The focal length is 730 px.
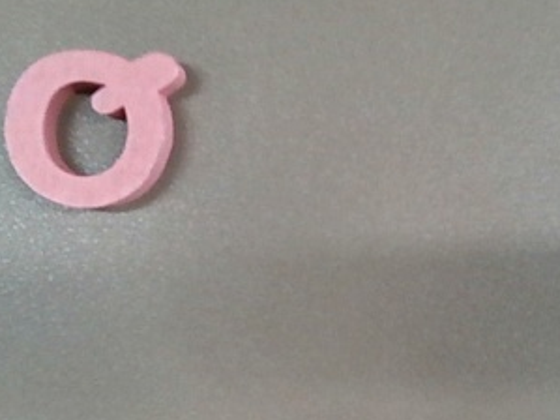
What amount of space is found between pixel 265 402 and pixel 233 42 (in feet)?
0.25

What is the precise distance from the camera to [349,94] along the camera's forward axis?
0.517 ft

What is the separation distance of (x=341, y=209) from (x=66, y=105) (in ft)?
0.20

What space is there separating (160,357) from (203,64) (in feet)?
0.21

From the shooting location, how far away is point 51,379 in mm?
159

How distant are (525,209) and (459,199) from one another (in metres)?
0.01

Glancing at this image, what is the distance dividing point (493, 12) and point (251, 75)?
0.05 metres

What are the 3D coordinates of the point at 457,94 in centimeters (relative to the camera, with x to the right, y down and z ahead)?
(3.8, -2.4, 15.6)

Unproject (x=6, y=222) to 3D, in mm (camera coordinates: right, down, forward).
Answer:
(-59, 3, 162)

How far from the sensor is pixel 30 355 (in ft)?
0.53

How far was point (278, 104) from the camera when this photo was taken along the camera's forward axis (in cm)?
15.9

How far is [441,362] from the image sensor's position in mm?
153

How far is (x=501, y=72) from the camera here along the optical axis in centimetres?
15.5

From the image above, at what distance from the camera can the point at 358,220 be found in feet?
0.51

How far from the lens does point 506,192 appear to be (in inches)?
6.06

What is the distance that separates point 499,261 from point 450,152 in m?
0.03

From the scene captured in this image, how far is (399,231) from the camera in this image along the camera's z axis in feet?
0.51

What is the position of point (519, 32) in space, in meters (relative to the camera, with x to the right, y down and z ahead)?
(0.051, -0.038, 0.156)
